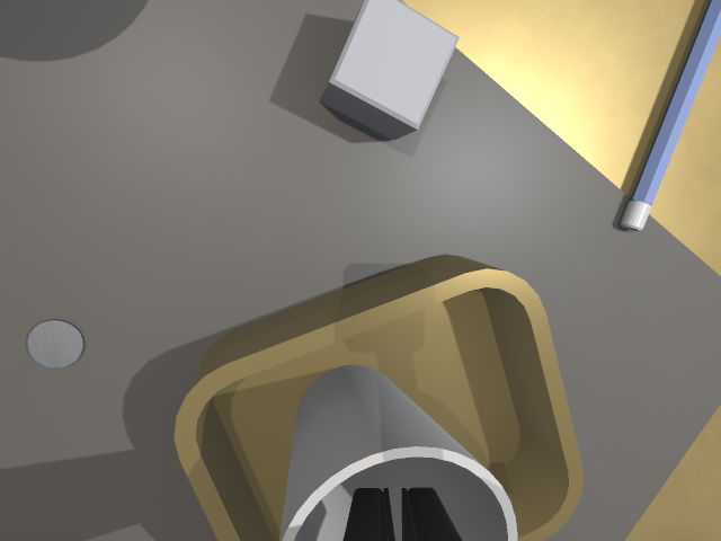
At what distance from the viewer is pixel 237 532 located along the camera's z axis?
0.164 meters

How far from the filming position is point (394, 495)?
0.183 metres

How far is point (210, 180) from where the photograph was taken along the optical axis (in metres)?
0.181

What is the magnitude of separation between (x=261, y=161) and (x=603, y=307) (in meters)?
0.182

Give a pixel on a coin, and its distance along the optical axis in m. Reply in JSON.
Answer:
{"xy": [55, 343], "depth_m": 0.178}

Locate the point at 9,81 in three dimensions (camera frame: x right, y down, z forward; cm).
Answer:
(-12.8, -6.9, 16.2)

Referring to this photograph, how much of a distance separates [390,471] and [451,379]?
5.1 centimetres

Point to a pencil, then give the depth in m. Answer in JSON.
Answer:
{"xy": [674, 118], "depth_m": 0.208}

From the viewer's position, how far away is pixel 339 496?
185mm

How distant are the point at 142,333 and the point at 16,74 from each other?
0.347 feet

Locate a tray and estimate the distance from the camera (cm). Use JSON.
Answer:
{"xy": [427, 353], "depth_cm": 20.9}

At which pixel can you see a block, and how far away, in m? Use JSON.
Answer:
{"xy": [389, 68], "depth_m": 0.153}

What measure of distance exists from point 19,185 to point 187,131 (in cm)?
6.5

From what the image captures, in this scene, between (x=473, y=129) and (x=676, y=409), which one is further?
(x=676, y=409)

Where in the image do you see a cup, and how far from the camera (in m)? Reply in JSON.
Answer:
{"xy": [372, 432], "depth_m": 0.129}

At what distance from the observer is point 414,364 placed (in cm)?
20.9

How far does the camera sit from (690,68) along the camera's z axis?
0.207 meters

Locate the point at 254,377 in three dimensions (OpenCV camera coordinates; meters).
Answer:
(-0.047, 0.047, 0.195)

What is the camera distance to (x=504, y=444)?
22.6 cm

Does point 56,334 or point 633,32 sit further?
point 633,32

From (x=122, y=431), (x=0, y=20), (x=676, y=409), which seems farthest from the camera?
(x=676, y=409)

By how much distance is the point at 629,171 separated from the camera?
0.221 meters
